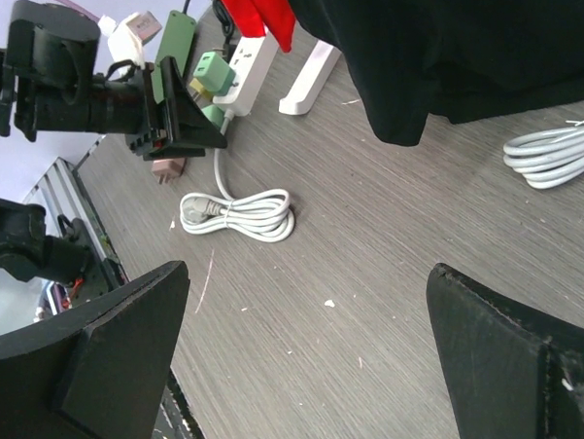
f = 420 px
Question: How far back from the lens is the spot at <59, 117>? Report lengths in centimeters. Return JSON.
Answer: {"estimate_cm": 42.3}

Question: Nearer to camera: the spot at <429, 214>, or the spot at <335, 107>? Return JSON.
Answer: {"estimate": "spot at <429, 214>"}

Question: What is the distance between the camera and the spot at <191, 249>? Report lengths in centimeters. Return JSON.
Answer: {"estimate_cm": 55.2}

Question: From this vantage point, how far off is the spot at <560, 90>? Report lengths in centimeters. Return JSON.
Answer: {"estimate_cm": 35.0}

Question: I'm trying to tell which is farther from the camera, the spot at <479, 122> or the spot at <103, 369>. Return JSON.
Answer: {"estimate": "spot at <479, 122>"}

